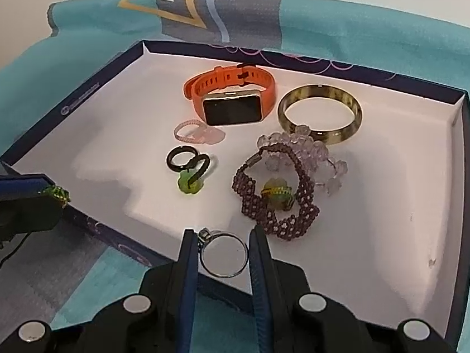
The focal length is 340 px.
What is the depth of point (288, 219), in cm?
17.4
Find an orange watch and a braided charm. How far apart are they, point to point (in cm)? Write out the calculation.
Orange watch: pixel (217, 108), depth ≈ 24.3 cm
Braided charm: pixel (254, 206), depth ≈ 19.4 cm
Difference across the image ≈ 6.7 cm
Depth difference = 24.3 − 19.4 = 4.9 cm
Straight-line distance = √(difference across the image² + depth difference²) = √(6.7² + 4.9²) = 8.3 cm
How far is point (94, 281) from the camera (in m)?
0.176
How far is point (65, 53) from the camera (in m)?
0.436
